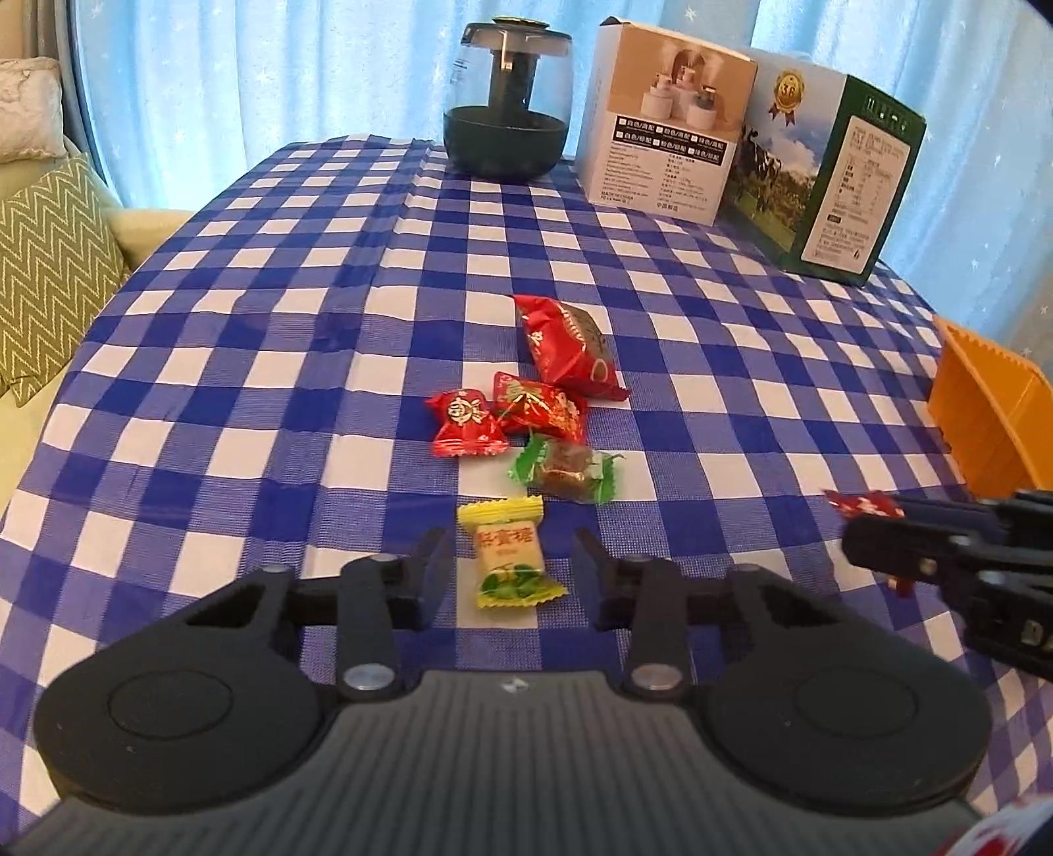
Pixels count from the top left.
Q1. Could a hand that only just wraps around the white box at (667, 99) manage to wrap around the green-edged snack pouch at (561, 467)?
A1. yes

Q2. If a list named the green-edged snack pouch as the compact one and the white box at (667, 99) as the bulky one, would the list contain an error?
A2. no

